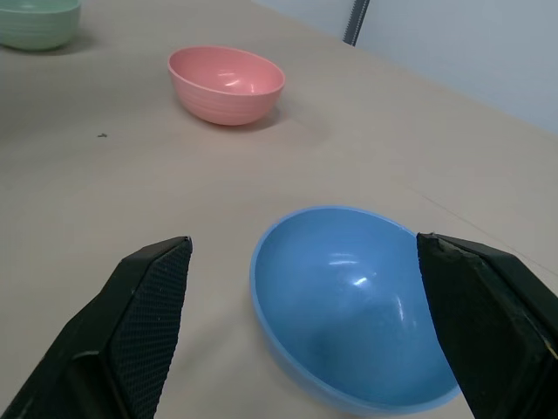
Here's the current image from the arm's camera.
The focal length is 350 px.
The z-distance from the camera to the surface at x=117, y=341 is 59 mm.
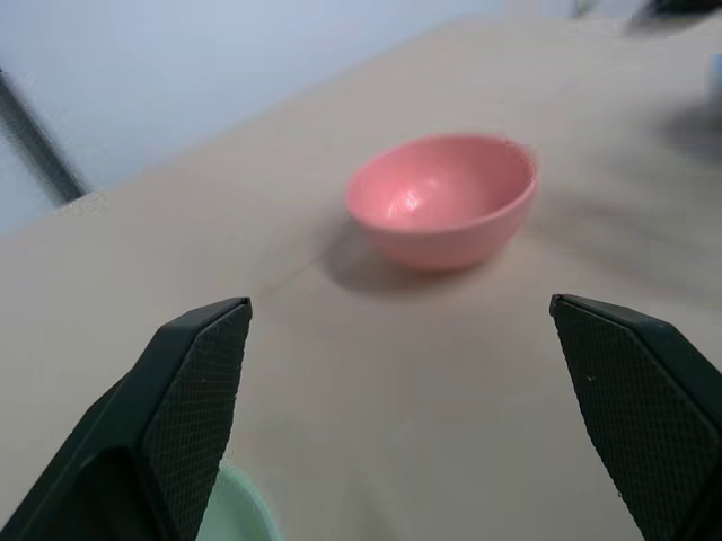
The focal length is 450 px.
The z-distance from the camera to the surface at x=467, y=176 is 341 mm.
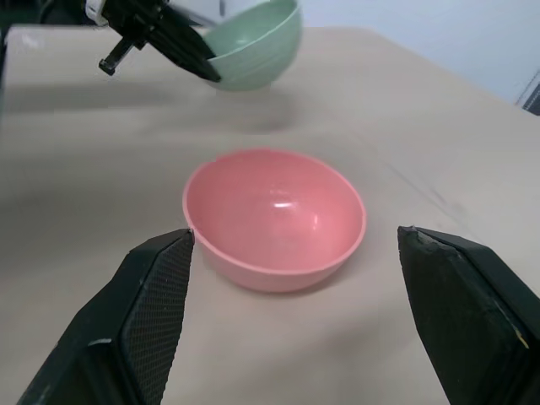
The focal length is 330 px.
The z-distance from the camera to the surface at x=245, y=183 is 296 mm.
